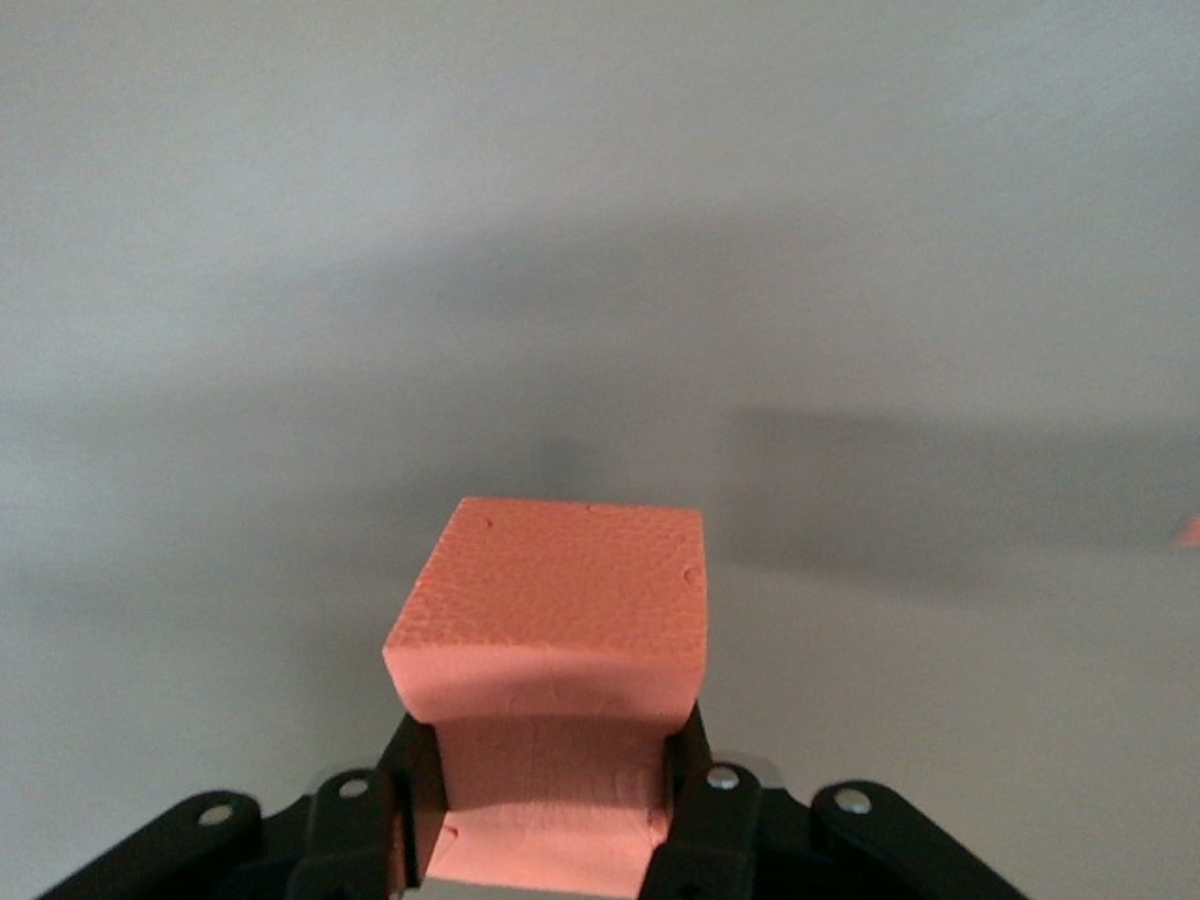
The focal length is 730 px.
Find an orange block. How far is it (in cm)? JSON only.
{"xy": [544, 645], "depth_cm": 12.6}
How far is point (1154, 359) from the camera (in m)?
0.223
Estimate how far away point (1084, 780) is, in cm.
28.1
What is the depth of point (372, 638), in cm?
35.5
